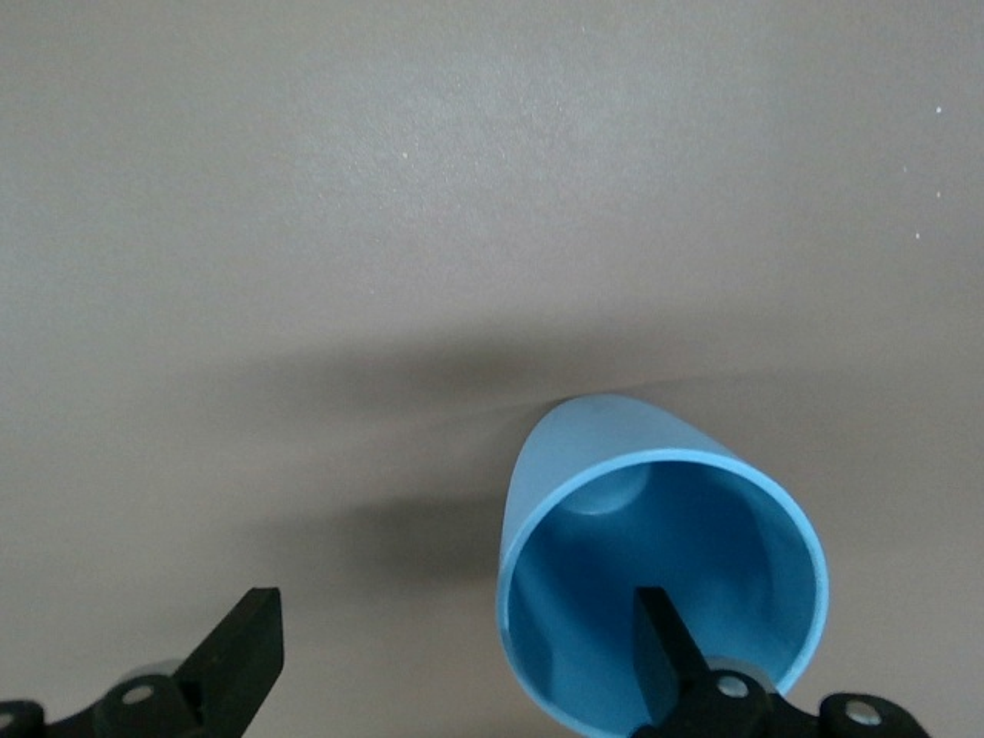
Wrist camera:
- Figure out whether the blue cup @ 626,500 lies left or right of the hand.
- Right.
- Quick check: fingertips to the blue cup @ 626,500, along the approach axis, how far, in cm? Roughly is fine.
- Approx. 7 cm.
